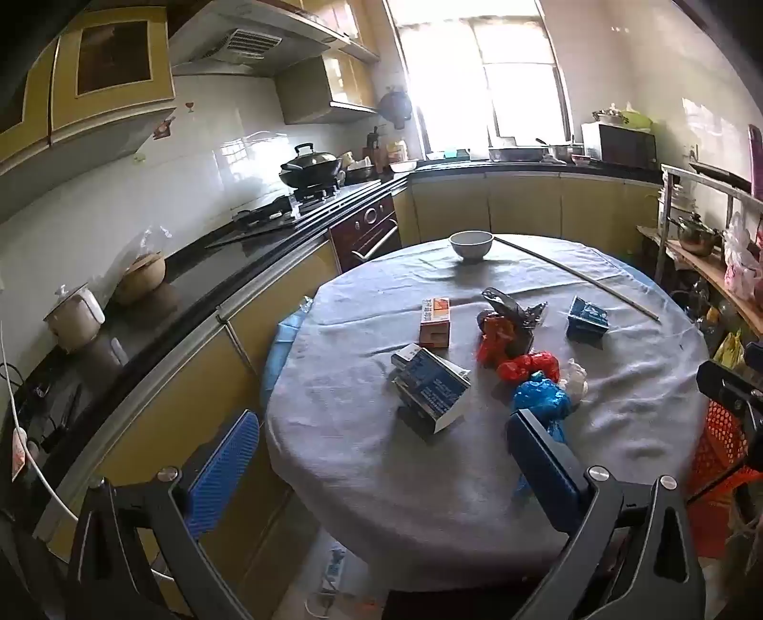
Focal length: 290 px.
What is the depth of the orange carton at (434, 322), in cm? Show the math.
Real size ≈ 4.5 cm
Endpoints: (420, 321), (449, 323)
Apparent size = √((449 − 420)² + (323 − 321)²) = 29 px
Distance from the camera = focal length × real size / apparent size = 290 × 4.5 / 29 = 45.0 cm
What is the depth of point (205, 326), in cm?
44.5
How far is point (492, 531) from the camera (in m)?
0.216
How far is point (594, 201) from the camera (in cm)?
118.8
